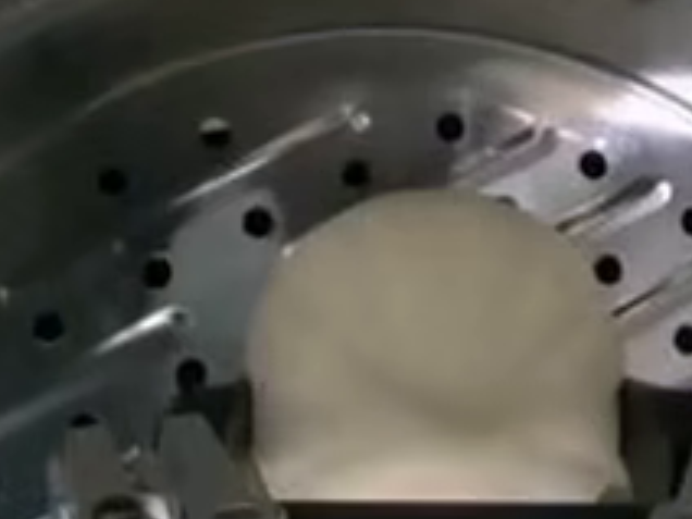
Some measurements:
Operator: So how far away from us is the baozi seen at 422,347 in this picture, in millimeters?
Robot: 217 millimeters
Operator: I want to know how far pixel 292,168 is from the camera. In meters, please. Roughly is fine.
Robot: 0.24 meters
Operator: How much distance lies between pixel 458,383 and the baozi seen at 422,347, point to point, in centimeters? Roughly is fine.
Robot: 1 centimeter
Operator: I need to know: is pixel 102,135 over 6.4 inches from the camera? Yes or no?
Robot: yes
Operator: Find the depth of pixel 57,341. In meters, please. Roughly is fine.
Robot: 0.24 meters
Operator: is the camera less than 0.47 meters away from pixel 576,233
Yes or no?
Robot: yes
